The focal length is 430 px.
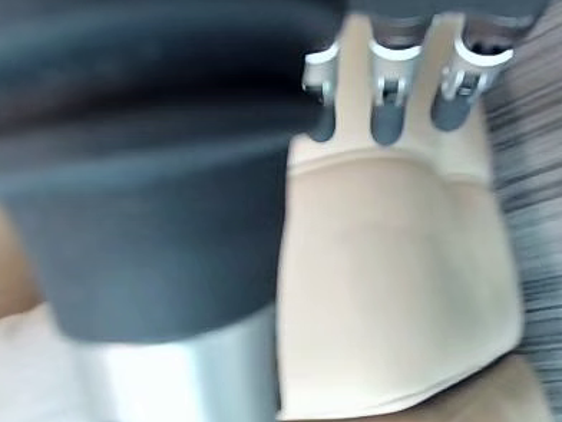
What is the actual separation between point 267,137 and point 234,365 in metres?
0.034

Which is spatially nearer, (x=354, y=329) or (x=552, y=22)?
(x=354, y=329)

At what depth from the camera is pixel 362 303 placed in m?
0.326

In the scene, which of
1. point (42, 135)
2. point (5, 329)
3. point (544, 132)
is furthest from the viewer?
point (544, 132)

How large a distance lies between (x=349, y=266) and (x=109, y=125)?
11.87 inches

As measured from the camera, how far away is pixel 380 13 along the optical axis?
0.066 meters

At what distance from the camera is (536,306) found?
1.821 feet

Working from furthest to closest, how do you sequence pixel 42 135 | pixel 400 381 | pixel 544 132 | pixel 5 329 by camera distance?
1. pixel 544 132
2. pixel 5 329
3. pixel 400 381
4. pixel 42 135

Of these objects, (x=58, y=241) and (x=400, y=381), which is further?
(x=400, y=381)

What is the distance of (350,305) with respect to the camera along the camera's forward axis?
32.8 cm

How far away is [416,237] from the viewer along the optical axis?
0.345m

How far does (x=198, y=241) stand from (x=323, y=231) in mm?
296

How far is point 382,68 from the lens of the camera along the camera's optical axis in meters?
0.136

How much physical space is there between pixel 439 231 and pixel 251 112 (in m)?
0.343

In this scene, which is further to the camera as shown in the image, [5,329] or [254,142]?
[5,329]

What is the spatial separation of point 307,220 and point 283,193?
294 millimetres

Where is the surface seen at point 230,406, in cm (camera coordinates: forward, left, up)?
(6.5, 0.8, -3.0)

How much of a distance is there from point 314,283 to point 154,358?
0.945 ft

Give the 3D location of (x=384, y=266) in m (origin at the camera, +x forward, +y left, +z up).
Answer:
(0.332, -0.082, -0.044)

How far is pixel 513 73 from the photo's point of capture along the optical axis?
0.596m

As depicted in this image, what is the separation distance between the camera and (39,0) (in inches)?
1.64

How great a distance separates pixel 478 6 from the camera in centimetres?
6.5

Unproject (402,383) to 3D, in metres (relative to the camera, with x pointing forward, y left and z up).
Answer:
(0.311, -0.091, -0.130)
